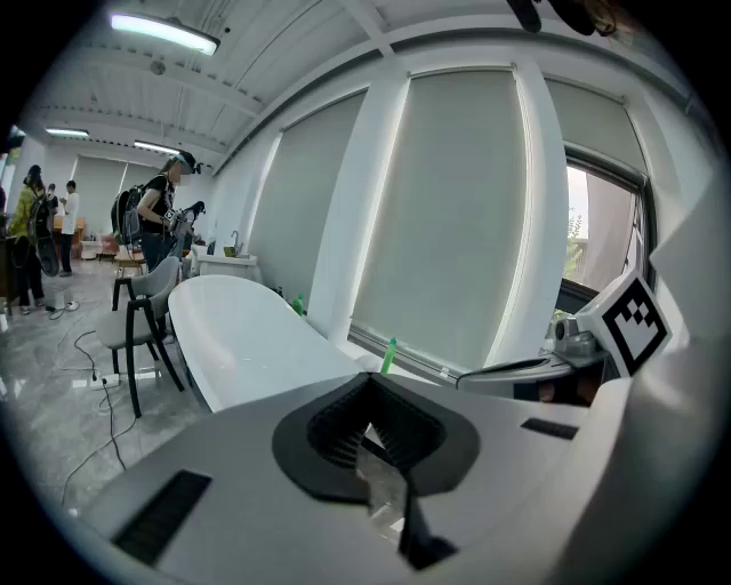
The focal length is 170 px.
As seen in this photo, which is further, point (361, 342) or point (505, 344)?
point (361, 342)

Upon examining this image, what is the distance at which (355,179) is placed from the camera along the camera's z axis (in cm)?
84.7

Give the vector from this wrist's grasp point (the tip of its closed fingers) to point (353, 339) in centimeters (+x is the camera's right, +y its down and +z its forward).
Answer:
(-9.8, 28.6, 103.0)

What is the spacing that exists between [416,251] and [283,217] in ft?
4.22

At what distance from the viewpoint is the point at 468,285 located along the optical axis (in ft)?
2.37

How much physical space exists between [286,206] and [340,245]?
3.306 ft

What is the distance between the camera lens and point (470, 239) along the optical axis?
2.350 feet

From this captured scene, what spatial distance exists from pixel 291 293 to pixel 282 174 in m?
1.31

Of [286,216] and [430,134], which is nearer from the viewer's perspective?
[430,134]

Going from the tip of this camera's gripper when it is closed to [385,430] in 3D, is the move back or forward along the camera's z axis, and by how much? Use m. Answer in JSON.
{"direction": "back", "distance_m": 0.028}

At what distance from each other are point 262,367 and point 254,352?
0.11m

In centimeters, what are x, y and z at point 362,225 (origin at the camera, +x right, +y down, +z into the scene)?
(-2.3, -35.5, 91.5)

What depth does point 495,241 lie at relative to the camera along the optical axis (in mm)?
659

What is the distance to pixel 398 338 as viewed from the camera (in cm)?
89.1

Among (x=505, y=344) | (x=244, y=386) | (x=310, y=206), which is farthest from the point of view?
(x=310, y=206)

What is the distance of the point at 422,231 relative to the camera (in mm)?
830

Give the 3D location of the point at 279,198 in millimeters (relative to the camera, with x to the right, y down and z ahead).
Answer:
(-890, -935, 1525)

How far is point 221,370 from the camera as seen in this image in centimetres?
79.5

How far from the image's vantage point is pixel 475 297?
2.317ft

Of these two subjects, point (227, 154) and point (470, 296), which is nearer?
point (470, 296)

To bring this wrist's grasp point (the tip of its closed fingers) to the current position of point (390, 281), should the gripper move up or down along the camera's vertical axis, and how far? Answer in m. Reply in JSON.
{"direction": "up", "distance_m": 0.098}

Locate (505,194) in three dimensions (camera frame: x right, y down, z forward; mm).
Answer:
(651, -448, 619)

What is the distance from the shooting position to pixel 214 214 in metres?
2.50

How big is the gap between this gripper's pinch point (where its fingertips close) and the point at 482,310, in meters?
0.78

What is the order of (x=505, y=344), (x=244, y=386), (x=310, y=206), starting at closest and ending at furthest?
(x=505, y=344), (x=244, y=386), (x=310, y=206)

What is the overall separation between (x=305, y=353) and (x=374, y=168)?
110.3 centimetres

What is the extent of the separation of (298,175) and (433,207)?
1.32 meters
